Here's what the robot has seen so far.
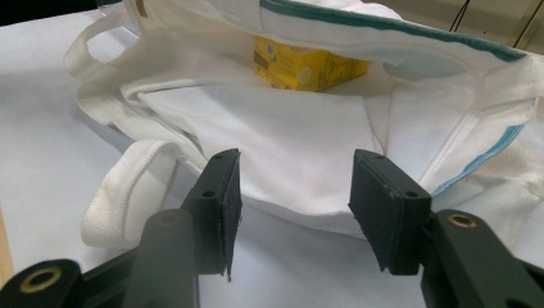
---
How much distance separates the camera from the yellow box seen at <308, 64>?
around 24 cm
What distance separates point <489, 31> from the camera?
around 119 cm
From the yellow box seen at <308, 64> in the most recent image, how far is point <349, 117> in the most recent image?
around 6 cm
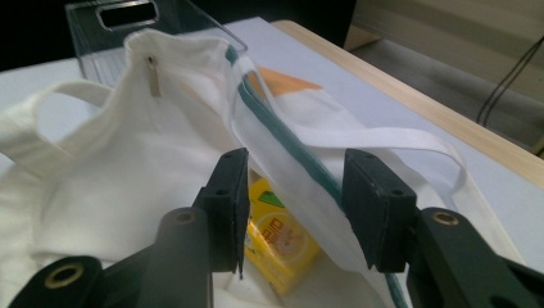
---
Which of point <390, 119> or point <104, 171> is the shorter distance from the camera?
point <104, 171>
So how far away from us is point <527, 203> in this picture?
around 25 cm
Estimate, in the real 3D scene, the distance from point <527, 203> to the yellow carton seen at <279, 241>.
around 24 cm
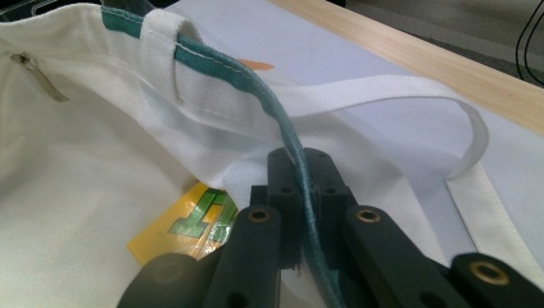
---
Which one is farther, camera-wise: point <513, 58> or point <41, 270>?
point <513, 58>
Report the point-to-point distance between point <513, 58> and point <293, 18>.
around 131 cm
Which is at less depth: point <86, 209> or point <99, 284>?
point <99, 284>
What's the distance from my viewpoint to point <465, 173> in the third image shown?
around 19 cm
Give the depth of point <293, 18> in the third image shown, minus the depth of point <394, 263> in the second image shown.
28 cm
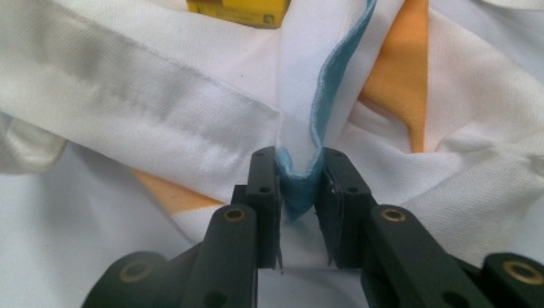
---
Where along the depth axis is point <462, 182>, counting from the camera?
around 12 cm
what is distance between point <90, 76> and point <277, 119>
around 9 cm
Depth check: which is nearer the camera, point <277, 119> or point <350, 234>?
point <350, 234>
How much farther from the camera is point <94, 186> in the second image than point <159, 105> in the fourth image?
8 cm
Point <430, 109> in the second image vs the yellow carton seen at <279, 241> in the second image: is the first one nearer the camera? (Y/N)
N
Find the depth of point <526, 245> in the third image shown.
around 16 cm
